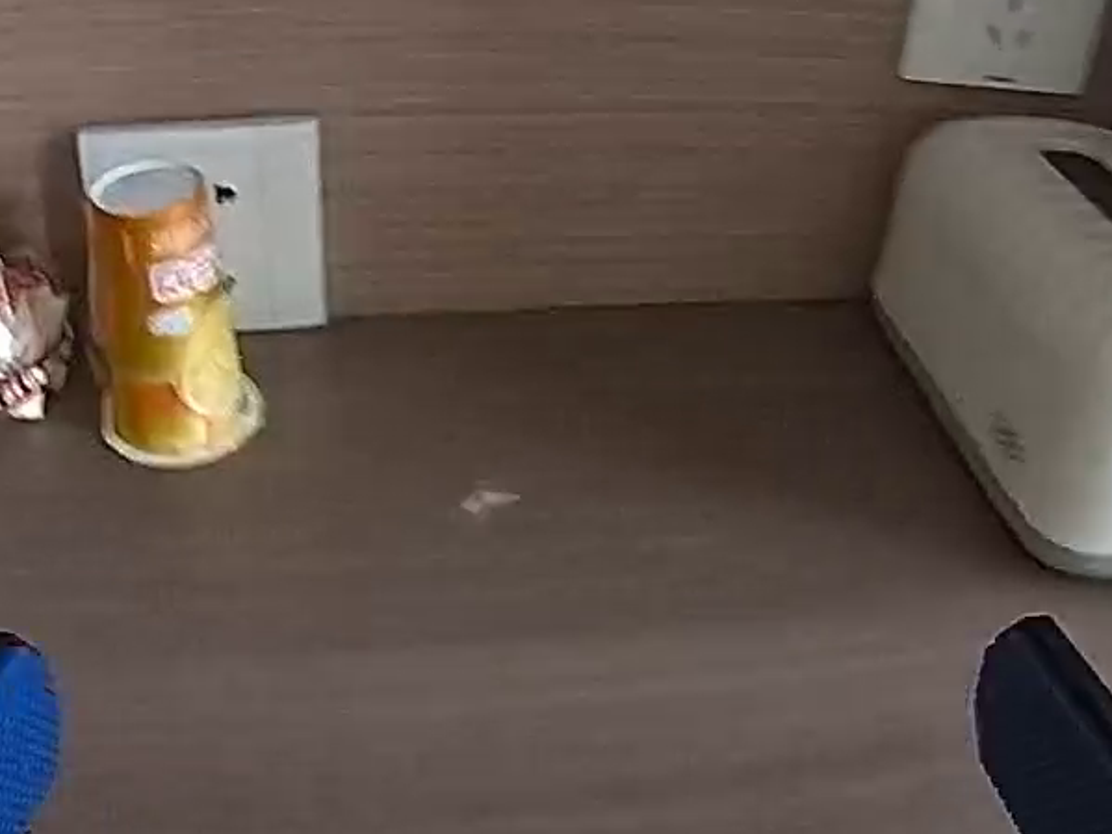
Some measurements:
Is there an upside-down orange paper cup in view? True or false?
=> True
